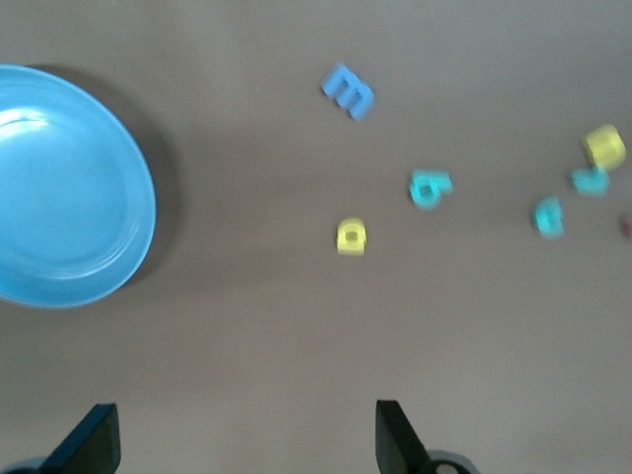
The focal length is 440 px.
### How far is the blue plate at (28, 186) laterally from where the fingertips are, in centimetres?
19.7 centimeters left

### Hand frame: the blue plate's up/down offset from the tool axis, in centimetres?
9.4 centimeters up

### Compute the depth of the blue plate in camera coordinates. In centimetres, please.
Approx. 35.9 centimeters

